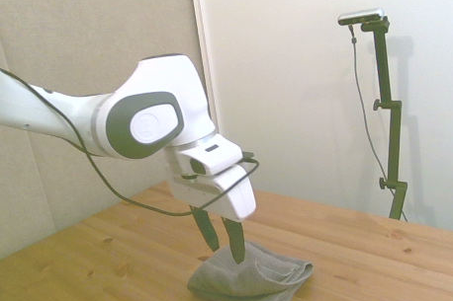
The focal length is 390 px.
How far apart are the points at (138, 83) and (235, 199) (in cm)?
20.9
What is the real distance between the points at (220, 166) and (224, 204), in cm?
6.9
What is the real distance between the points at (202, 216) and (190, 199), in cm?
3.7
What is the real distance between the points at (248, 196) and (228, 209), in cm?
3.7
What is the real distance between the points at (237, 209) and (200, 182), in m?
0.09
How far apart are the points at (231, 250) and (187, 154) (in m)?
0.18
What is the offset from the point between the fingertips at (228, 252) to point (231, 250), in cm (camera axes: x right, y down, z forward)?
0.6, -1.4, -3.6
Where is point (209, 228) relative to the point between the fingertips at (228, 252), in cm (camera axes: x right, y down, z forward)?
-3.4, -4.0, 0.3
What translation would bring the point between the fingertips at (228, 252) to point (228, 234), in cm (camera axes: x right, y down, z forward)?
0.1, -4.4, -5.0
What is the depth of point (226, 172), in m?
0.56
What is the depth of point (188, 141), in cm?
57.9
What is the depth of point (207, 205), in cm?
62.5
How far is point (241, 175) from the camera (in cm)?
56.3
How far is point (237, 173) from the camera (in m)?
0.56
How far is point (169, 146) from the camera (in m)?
0.59
